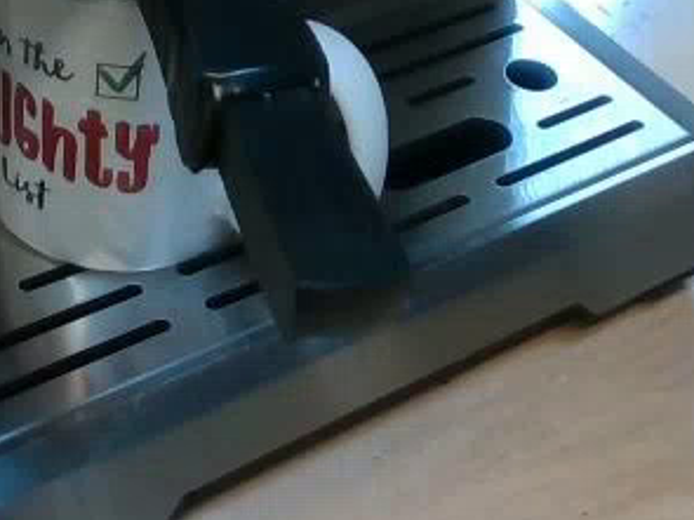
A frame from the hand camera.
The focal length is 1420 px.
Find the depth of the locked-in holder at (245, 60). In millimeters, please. 250
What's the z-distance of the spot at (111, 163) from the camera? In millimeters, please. 372
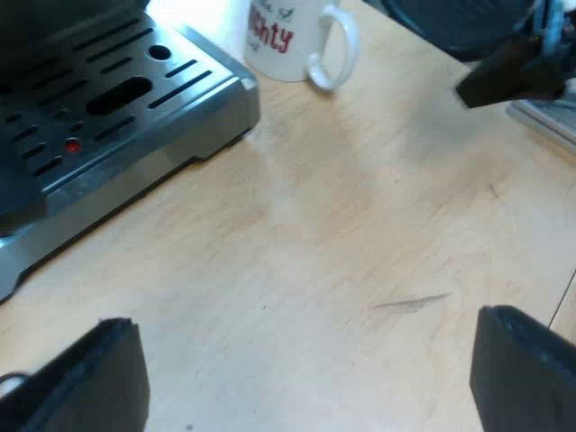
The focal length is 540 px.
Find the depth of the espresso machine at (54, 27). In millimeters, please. 412
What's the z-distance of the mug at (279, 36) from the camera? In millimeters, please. 494
